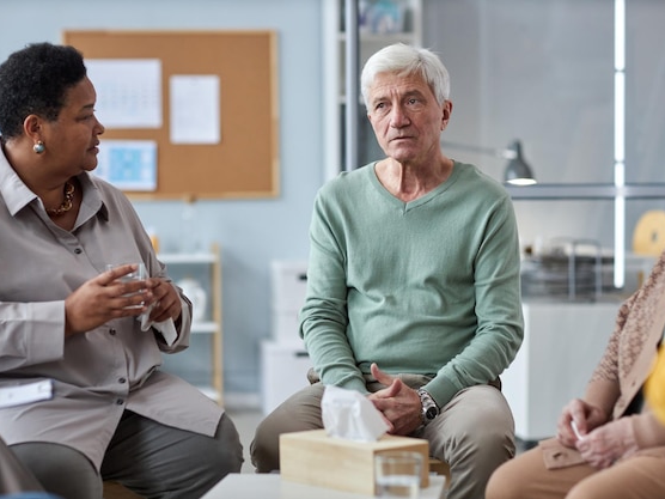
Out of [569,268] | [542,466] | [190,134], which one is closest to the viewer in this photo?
[542,466]

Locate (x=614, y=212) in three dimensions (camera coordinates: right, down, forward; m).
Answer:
(1.19, -0.16, 4.75)

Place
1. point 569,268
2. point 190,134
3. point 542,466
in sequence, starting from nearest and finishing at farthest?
point 542,466 → point 569,268 → point 190,134

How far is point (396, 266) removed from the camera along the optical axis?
257 centimetres

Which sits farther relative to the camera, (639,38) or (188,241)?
(188,241)

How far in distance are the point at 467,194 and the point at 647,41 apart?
267 cm

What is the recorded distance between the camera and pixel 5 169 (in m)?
2.33

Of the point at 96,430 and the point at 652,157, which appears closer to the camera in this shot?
the point at 96,430

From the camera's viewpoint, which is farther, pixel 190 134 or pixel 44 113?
pixel 190 134

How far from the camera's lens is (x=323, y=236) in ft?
8.68

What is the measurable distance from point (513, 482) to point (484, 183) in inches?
31.4

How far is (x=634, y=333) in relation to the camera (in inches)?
86.3

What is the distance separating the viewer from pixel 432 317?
8.29 feet

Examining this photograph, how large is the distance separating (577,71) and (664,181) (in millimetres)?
607

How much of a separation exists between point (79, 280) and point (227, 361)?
3.56 m

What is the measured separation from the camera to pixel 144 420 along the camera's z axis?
2.40 m

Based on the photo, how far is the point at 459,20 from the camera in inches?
197

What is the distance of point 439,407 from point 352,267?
1.31 feet

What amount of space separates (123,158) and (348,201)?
327 centimetres

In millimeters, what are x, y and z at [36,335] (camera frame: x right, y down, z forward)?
(-579, 168, 2189)

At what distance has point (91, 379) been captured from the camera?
92.0 inches

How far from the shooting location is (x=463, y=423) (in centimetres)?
230

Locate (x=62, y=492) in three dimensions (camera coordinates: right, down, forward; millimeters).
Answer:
(-511, 460, 2119)
